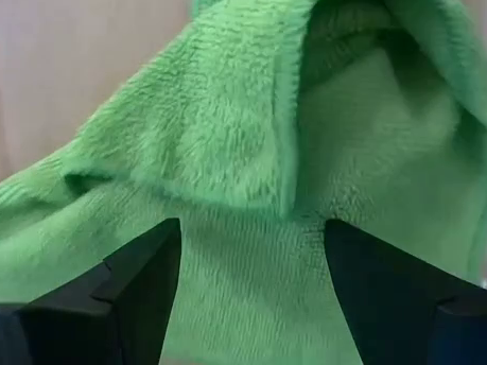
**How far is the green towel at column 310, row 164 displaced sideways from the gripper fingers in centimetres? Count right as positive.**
2.0

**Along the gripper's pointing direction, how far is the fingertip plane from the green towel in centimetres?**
2.1

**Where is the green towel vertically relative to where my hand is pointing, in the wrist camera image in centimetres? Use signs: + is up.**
1.7

